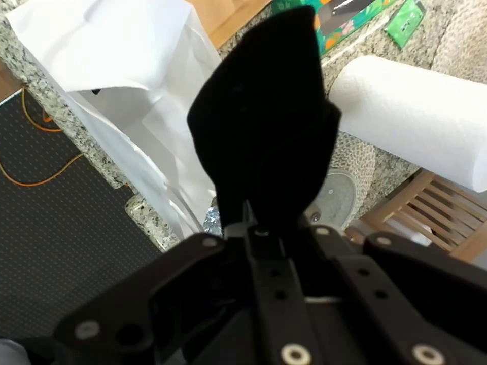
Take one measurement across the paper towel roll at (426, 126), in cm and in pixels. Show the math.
Physical size ~ 14.5 cm
Edges: (417, 164), (440, 73)
Size in pixels = sqrt((440 - 417)**2 + (164 - 73)**2) = 94 px
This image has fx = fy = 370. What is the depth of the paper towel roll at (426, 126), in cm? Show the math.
Distance from the camera = focal length * physical size / size in pixels = 370 * 14.5 / 94 = 57.1 cm
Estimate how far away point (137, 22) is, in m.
0.334
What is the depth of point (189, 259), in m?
0.112
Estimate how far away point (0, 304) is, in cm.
166.1
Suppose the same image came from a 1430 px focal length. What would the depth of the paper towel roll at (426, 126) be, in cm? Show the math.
Distance from the camera = focal length * physical size / size in pixels = 1430 * 14.5 / 94 = 220.6 cm
